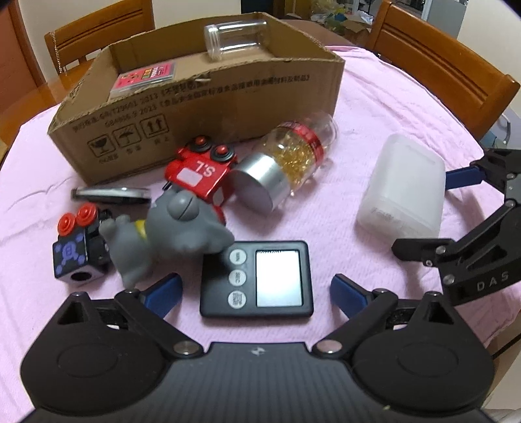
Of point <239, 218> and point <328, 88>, point <239, 218> is lower.
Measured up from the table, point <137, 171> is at 0.0 inches.
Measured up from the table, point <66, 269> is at 1.1 inches.
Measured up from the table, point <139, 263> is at 1.2 inches.
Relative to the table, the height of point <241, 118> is 1.2 inches.
